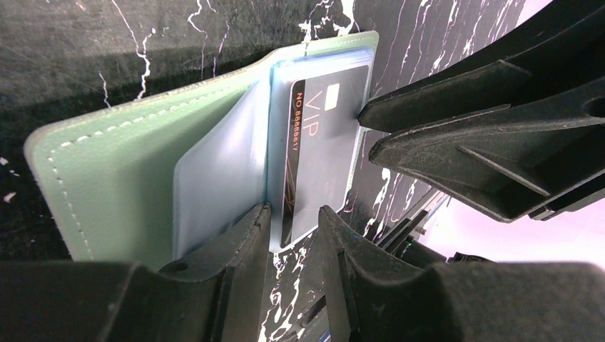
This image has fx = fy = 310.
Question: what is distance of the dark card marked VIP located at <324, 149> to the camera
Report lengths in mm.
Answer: That's 147 mm.

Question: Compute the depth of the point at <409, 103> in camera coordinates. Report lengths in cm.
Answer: It's 15 cm away.

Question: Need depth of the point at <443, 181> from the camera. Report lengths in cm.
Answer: About 15 cm from the camera.

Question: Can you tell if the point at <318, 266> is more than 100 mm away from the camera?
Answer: yes

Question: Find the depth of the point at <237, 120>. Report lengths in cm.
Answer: Close to 11 cm.

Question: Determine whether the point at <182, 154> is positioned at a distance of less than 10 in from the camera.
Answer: yes

